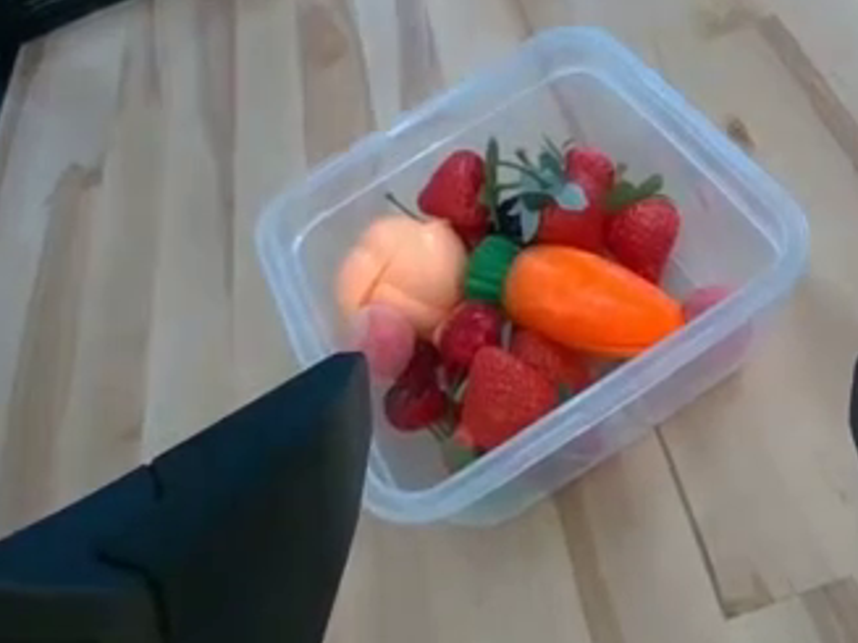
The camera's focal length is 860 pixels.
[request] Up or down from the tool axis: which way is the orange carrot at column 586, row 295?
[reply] down
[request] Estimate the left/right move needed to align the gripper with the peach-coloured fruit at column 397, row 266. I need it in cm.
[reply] 7.5 cm to the left
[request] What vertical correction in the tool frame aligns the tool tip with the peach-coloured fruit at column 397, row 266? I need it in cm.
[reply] 7.2 cm down
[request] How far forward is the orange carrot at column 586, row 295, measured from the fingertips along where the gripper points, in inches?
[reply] 7.7 in
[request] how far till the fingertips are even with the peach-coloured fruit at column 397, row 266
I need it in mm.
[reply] 221 mm
